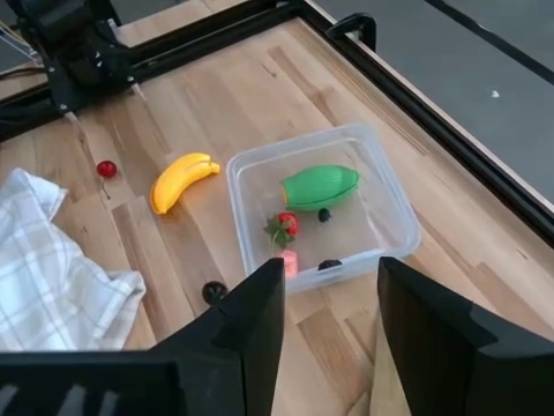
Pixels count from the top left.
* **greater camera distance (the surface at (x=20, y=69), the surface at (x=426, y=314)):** surface at (x=20, y=69)
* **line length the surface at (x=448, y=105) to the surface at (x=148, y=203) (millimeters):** 1566
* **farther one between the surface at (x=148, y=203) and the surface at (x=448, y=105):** surface at (x=448, y=105)
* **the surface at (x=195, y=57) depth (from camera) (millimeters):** 632
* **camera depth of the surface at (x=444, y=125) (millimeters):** 471
